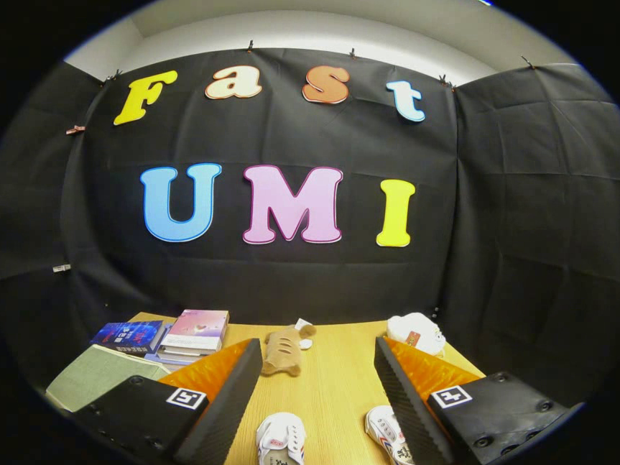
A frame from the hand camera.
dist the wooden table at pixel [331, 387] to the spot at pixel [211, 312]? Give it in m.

0.453 m.

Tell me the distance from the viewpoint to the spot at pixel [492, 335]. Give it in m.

0.690 m.

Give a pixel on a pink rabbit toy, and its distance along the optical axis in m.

I'd need a view that shows the pink rabbit toy, and this one doesn't.

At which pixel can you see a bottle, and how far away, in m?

I don't see a bottle.

